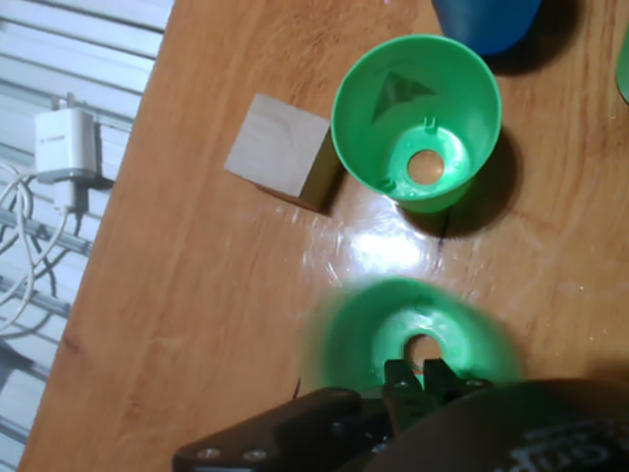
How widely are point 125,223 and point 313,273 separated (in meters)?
0.14

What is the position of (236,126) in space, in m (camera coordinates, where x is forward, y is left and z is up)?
(0.391, 0.051, 0.072)

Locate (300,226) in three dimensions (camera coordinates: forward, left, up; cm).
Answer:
(37.2, 0.9, 0.6)

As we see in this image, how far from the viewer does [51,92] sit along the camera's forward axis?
0.43 m

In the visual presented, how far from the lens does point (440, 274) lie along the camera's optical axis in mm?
347

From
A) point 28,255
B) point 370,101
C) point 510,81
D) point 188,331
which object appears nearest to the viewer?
point 370,101

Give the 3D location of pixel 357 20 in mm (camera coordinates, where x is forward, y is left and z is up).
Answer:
(378, -27, 137)

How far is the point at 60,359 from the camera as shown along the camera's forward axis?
40.5 cm

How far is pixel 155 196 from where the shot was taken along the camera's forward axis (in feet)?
1.31

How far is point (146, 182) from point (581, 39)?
0.935ft

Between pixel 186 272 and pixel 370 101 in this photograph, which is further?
pixel 186 272

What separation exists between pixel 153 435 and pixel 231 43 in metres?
0.26

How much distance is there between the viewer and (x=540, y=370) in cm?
32.8

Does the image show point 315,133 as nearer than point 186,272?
Yes

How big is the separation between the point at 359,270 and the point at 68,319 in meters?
0.20

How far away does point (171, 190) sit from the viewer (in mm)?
398

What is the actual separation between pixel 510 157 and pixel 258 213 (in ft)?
0.52

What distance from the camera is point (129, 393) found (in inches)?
15.33

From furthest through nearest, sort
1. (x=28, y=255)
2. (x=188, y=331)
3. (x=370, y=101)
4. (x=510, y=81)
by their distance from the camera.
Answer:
1. (x=28, y=255)
2. (x=188, y=331)
3. (x=510, y=81)
4. (x=370, y=101)

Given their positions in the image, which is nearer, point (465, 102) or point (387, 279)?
point (465, 102)

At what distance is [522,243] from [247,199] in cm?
17.1

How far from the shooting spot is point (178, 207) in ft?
1.30

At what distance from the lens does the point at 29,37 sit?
0.44 m
